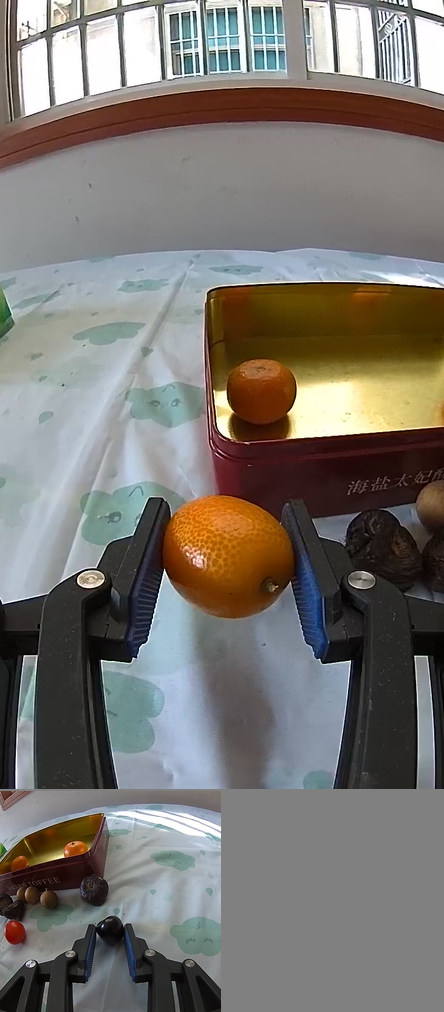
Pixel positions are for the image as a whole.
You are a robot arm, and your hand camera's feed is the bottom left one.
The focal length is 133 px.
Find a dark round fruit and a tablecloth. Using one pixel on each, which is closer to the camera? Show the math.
Dark round fruit: at (110, 930), depth ≈ 10.8 cm
Tablecloth: at (186, 888), depth ≈ 14.6 cm
Comparison: 10.8 < 14.6
Answer: dark round fruit
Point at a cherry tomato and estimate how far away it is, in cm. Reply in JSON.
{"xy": [14, 932], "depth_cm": 12.7}
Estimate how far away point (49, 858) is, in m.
0.262
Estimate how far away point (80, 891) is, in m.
0.155
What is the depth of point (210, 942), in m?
0.099
